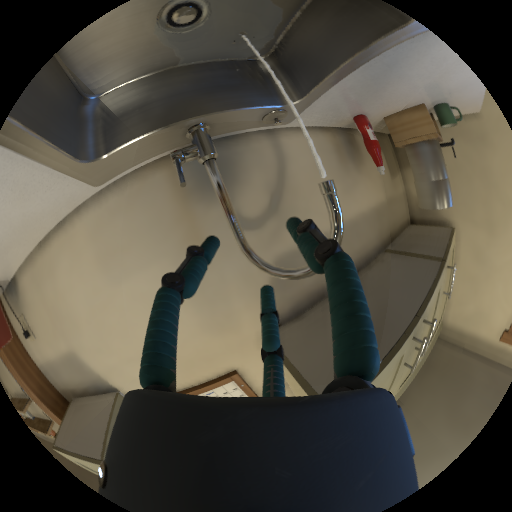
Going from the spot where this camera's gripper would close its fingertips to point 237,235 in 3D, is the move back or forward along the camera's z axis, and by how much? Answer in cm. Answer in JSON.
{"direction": "forward", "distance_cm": 16.5}

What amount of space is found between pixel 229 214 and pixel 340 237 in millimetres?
204

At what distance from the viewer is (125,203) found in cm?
32.2

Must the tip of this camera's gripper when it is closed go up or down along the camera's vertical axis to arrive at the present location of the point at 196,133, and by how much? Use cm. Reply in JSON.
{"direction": "up", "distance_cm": 24.4}

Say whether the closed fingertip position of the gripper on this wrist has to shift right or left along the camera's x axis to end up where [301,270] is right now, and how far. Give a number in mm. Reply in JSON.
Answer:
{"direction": "right", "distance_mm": 80}

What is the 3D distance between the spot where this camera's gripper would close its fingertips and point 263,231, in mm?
293

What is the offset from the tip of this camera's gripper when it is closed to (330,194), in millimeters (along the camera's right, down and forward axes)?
(106, -92, 55)

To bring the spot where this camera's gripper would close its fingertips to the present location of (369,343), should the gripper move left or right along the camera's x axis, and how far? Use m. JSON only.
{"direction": "right", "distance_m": 0.033}

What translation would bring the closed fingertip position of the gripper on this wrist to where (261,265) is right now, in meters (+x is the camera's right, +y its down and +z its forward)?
(0.009, 0.015, 0.168)

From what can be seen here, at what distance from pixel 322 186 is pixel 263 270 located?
0.19 m

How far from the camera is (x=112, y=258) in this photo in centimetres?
32.7

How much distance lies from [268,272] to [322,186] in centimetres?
18.6

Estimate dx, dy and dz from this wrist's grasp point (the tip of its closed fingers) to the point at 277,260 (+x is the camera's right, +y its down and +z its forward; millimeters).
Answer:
(58, 9, 310)

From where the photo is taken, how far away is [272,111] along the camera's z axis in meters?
0.29

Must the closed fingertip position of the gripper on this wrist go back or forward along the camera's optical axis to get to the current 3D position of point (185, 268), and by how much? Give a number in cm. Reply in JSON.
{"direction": "back", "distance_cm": 5.7}

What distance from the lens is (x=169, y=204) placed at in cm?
36.3

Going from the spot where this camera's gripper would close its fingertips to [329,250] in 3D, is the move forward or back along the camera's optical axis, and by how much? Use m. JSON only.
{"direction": "back", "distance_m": 0.087}

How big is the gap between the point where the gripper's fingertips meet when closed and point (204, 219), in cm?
27.8

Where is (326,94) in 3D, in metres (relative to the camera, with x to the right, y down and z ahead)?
(0.161, -0.368, 0.244)

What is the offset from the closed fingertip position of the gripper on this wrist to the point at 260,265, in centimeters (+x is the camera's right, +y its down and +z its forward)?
(0.7, 1.5, 16.9)
